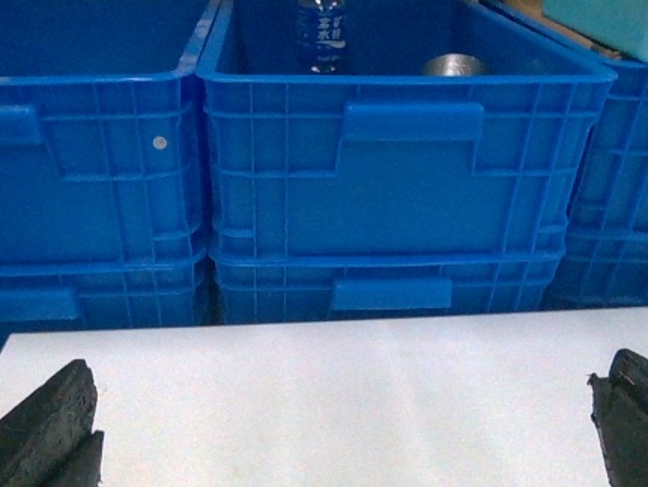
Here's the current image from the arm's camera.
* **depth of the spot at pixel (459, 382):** 47.3 cm.
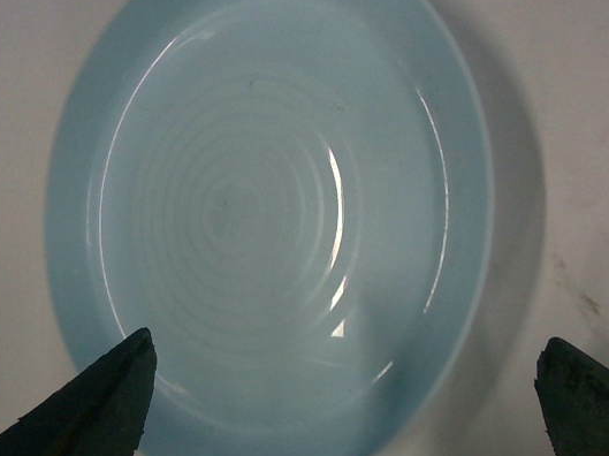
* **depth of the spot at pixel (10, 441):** 6.6 cm.
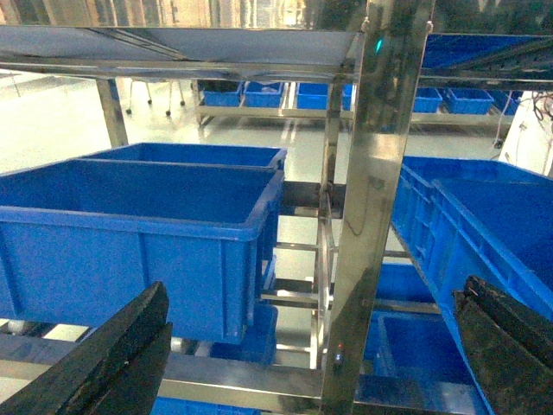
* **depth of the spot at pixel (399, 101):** 22.7 cm.
